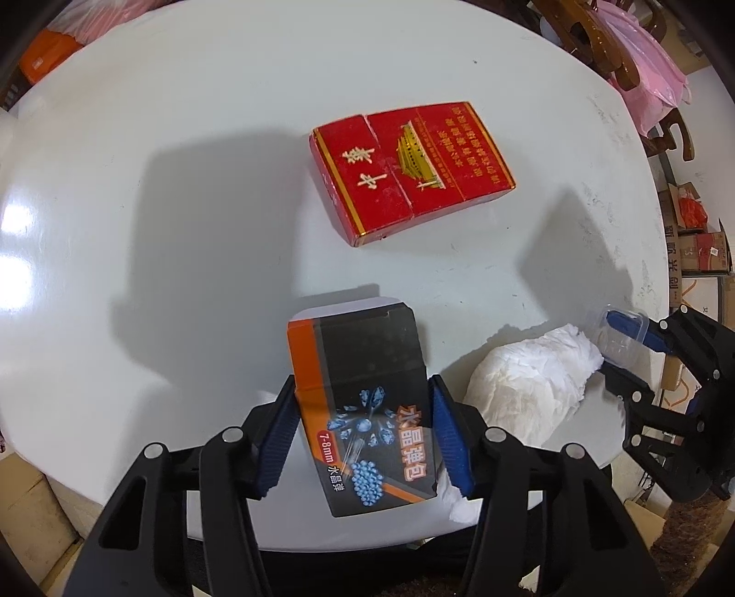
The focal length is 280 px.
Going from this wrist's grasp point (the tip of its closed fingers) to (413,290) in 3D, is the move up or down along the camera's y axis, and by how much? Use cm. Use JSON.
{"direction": "up", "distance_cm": 4.3}

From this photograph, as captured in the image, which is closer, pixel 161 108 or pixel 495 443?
pixel 495 443

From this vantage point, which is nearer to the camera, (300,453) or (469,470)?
(469,470)

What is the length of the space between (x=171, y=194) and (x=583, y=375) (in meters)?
0.250

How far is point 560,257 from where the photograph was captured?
14.4cm

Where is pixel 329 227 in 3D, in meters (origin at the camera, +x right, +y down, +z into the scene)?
(-0.016, -0.037, 0.122)

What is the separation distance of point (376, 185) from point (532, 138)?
130mm

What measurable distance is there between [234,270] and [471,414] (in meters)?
0.112

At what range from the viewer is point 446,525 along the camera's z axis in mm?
138

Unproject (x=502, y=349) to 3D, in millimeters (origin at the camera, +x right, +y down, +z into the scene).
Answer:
(71, 20, 131)

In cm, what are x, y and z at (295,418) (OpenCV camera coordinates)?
(-2.7, 4.3, 10.4)

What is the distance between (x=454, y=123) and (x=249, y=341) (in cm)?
15.0

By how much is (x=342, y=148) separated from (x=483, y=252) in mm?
86

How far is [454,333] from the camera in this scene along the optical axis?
133mm

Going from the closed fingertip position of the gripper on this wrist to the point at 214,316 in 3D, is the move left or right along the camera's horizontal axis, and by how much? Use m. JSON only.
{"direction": "left", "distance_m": 0.067}

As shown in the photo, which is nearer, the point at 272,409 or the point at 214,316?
the point at 272,409

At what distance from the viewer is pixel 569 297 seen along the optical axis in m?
0.146

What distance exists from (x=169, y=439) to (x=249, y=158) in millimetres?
149

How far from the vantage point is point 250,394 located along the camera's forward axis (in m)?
0.118

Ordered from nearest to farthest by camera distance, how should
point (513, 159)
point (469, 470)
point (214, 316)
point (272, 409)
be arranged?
point (469, 470), point (272, 409), point (214, 316), point (513, 159)

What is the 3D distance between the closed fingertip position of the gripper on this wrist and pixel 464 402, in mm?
54

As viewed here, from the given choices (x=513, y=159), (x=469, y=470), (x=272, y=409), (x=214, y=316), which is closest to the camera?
(x=469, y=470)

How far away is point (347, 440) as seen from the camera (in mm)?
103

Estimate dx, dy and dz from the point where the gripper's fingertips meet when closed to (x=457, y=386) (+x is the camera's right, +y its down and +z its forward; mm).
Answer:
(48, 5, 4)

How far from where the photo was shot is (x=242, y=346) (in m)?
0.117

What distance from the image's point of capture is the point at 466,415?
0.087m

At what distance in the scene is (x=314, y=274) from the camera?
0.122m
